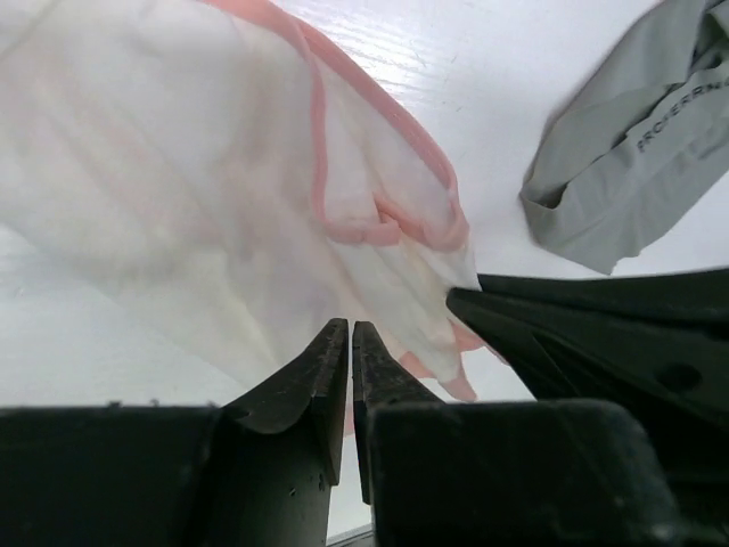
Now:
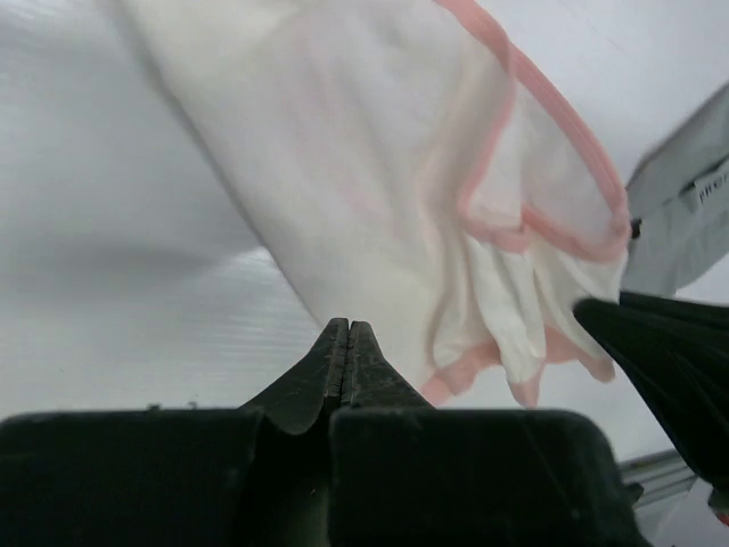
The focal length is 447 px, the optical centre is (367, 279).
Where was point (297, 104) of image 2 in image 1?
[78, 142]
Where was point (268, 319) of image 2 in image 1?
[125, 358]
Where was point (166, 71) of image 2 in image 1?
out of view
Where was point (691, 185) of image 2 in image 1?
[624, 135]
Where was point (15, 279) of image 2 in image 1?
out of view
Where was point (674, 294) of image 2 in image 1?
[641, 253]
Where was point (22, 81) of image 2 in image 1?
out of view
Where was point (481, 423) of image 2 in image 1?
on the gripper
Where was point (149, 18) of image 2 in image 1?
out of view
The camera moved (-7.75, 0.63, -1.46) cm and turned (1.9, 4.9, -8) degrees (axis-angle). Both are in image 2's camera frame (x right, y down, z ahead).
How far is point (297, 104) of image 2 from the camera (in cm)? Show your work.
Match in image 1: (78, 142)
Lens distortion: small
Without the rotation = (78, 142) rotated by (-1.9, -4.9, 8) degrees = (47, 107)
Disparity in x = 47 - 297 = -250 px
Pixels from centre = 47 - 367 = -320 px
Depth = (focal length · move right - pixels from centre · move ahead) / disparity = (447 · (-7.75) - (-320) · (-1.46)) / (-250) = (-3464.25 - 467.2) / (-250) = -3931.45 / (-250) = 15.7 cm
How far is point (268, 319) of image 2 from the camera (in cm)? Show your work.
Match in image 1: (125, 358)
Lens distortion: small
Without the rotation = (125, 358) rotated by (-1.9, -4.9, 8) degrees = (61, 339)
Disparity in x = 61 - 268 = -207 px
Pixels from centre = 61 - 367 = -306 px
Depth = (focal length · move right - pixels from centre · move ahead) / disparity = (447 · (-7.75) - (-306) · (-1.46)) / (-207) = (-3464.25 - 446.76) / (-207) = -3911.01 / (-207) = 18.9 cm
